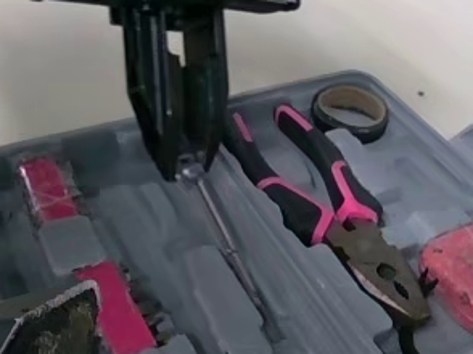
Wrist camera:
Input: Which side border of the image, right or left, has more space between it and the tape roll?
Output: Left
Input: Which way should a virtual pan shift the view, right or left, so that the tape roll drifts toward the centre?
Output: Right
